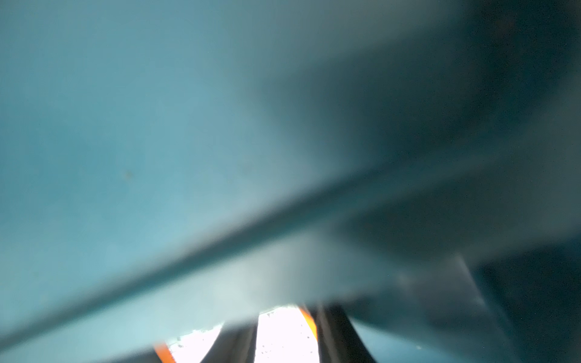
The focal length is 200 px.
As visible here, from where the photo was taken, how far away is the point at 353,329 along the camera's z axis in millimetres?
67

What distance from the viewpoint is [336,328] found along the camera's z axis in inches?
2.68

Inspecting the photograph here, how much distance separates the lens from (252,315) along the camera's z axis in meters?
0.04

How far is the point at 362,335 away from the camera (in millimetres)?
113
